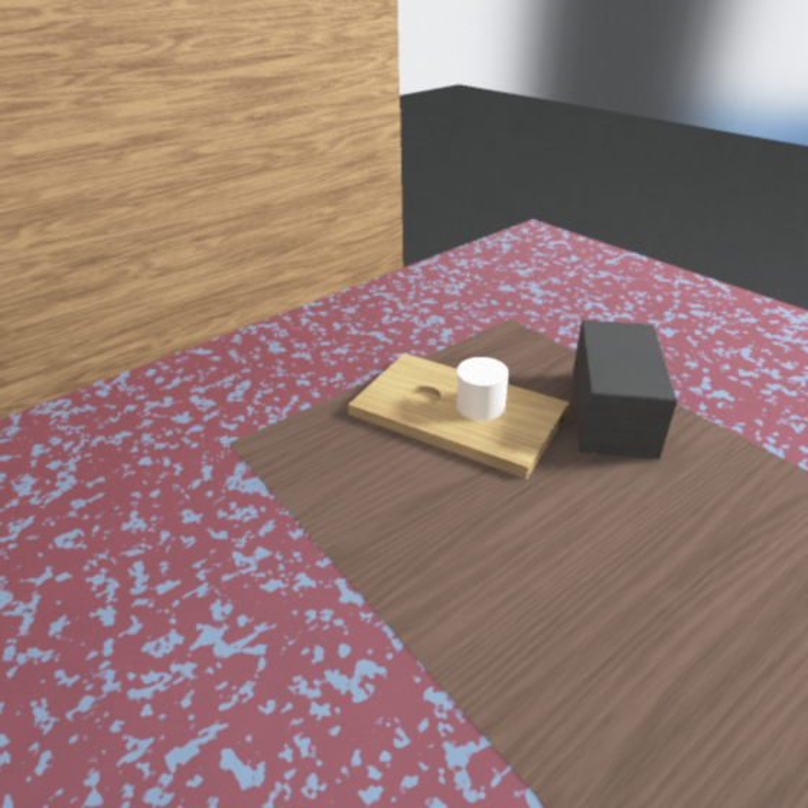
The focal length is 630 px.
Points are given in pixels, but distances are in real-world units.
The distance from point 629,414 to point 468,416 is 11.1 cm.
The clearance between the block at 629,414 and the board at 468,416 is 0.6 cm.
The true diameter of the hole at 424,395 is 2.6 cm.
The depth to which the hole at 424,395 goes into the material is 0.6 cm.
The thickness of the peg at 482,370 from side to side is 3.6 cm.
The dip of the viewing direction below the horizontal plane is 36 deg.
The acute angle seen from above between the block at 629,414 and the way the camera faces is 10 deg.
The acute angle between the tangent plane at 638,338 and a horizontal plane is 0 deg.
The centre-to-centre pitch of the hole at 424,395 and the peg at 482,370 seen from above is 4.4 cm.
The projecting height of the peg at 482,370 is 3.1 cm.
